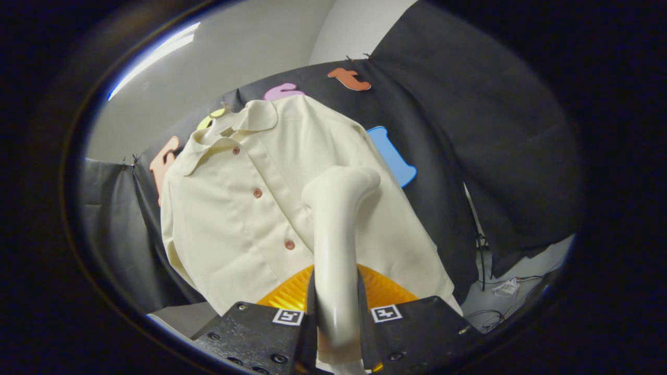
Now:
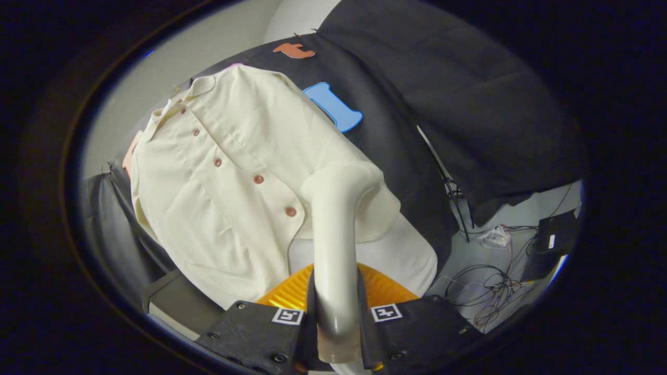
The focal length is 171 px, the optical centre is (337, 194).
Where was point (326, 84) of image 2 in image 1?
[384, 129]
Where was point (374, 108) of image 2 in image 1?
[428, 162]
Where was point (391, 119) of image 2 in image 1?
[442, 175]
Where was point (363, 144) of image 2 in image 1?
[415, 202]
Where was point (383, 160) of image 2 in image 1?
[430, 217]
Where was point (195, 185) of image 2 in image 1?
[256, 262]
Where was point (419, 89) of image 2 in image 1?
[471, 142]
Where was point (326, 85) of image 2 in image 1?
[384, 131]
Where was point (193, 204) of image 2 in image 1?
[253, 281]
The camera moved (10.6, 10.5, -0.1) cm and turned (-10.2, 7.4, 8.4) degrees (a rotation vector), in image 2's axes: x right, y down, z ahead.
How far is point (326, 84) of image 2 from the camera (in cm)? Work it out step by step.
Match in image 1: (384, 129)
Lens distortion: too large to triangulate
Depth ≈ 62.0 cm
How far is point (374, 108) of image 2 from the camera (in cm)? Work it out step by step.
Match in image 1: (428, 162)
Lens distortion: too large to triangulate
Depth ≈ 63.6 cm
